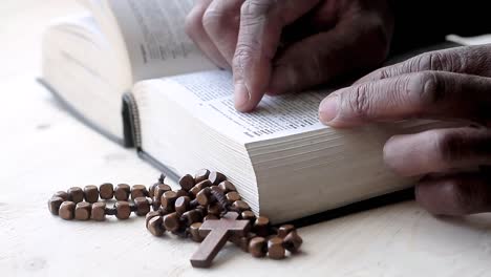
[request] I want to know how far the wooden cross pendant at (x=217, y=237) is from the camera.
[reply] 23.2 in
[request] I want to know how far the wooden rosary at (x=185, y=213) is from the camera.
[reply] 24.2 in
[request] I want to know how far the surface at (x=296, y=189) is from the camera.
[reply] 24.1 in
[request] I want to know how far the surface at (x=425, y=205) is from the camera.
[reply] 24.6 in
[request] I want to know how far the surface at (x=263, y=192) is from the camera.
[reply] 23.8 in
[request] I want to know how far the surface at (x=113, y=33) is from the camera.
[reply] 29.9 in
